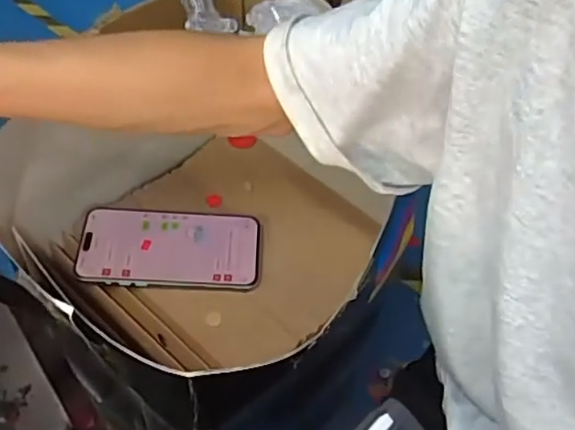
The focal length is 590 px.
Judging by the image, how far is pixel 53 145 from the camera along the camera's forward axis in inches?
19.86

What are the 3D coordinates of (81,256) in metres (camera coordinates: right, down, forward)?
(-0.179, 0.036, 0.515)

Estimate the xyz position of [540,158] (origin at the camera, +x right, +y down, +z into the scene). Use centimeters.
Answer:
(11.9, -2.7, 27.9)

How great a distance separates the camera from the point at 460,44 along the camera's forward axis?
280mm

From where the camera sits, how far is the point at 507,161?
304 millimetres

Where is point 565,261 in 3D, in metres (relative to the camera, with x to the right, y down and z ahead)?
(0.140, 0.024, 0.297)

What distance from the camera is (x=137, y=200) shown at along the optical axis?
0.558m

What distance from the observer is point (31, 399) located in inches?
39.08

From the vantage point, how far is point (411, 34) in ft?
0.951

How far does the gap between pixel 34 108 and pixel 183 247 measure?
0.631ft

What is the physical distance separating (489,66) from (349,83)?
79 millimetres

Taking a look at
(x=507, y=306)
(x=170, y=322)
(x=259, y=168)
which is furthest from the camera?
(x=259, y=168)

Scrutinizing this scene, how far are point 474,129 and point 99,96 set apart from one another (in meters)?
0.228

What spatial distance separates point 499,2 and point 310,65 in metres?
0.121

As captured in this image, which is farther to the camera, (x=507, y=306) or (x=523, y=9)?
(x=507, y=306)

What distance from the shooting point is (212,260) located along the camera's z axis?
520mm

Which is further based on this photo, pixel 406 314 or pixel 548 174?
pixel 406 314

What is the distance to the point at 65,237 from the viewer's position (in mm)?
554

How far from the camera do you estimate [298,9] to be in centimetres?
100.8

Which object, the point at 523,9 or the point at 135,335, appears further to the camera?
the point at 135,335

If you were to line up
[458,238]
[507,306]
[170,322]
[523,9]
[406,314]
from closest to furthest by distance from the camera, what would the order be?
1. [523,9]
2. [507,306]
3. [458,238]
4. [170,322]
5. [406,314]

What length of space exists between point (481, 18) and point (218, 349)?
329 mm

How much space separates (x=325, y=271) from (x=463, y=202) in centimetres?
20.8
